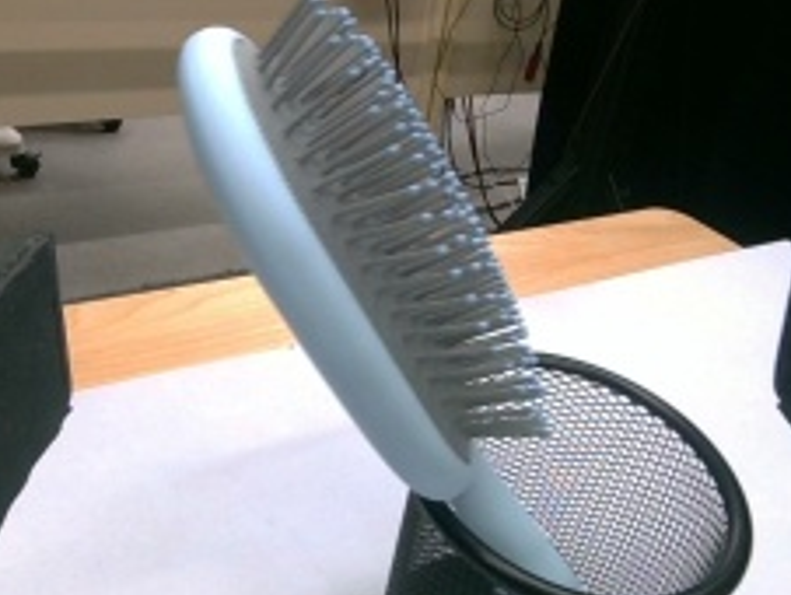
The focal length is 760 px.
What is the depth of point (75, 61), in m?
1.310
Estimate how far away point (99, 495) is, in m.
0.291
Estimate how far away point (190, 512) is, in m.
0.289
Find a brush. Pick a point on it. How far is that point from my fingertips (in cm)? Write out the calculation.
Where the fingertips would meet: at (405, 264), depth ≈ 11.4 cm
Brush: at (341, 197), depth ≈ 14.0 cm
Ahead = object depth - fingertip depth = 14.0 - 11.4 = 2.6 cm
Right of the fingertips ≈ -1.0 cm
Down from the fingertips ≈ -1.0 cm
Straight-line distance = √(ahead² + right² + down²) = √(2.6² + (-1.0)² + (-1.0)²) = 3.0 cm
